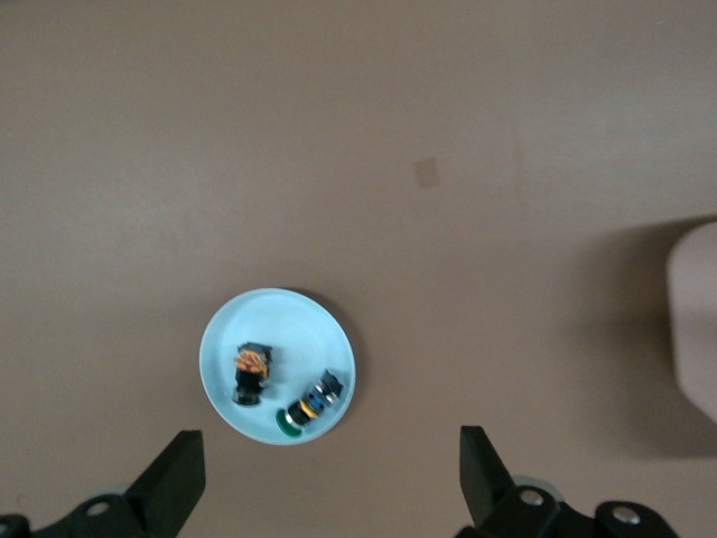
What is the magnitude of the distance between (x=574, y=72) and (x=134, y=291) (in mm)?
547

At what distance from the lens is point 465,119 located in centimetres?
45.0

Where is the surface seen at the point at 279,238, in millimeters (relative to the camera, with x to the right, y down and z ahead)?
(-94, -40, 494)

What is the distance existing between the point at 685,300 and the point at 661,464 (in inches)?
7.48

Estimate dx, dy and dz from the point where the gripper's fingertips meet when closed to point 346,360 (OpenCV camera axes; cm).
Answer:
(-0.7, 3.6, 32.9)

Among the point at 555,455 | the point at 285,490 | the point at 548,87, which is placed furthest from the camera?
the point at 285,490

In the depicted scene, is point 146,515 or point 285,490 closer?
point 146,515

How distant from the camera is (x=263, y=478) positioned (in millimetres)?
535

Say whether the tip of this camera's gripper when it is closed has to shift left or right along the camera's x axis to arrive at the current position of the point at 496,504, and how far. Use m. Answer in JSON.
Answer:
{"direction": "right", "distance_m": 0.045}

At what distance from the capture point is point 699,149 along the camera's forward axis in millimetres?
423

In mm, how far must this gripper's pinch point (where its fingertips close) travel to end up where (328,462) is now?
393

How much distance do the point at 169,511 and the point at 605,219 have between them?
1.507 ft

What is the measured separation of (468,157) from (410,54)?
0.12 meters

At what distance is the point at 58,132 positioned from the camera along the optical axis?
51.6 centimetres

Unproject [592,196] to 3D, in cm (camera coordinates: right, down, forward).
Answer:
(23.6, -7.9, 44.2)

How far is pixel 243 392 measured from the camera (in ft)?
1.60

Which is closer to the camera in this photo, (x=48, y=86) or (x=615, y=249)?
(x=615, y=249)

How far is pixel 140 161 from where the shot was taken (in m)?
0.51

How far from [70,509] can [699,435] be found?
30.55 inches

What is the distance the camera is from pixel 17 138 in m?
0.53

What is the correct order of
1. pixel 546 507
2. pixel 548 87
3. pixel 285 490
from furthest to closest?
1. pixel 285 490
2. pixel 548 87
3. pixel 546 507

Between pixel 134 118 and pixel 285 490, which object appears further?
pixel 285 490

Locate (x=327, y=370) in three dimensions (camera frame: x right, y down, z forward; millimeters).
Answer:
(-40, 111, 501)

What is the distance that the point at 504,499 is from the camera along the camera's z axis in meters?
0.11

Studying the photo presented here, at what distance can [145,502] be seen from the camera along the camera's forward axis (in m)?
0.11

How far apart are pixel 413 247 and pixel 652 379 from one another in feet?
0.95

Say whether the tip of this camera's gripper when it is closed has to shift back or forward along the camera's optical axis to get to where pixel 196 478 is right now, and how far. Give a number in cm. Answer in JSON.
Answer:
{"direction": "back", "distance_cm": 1.9}
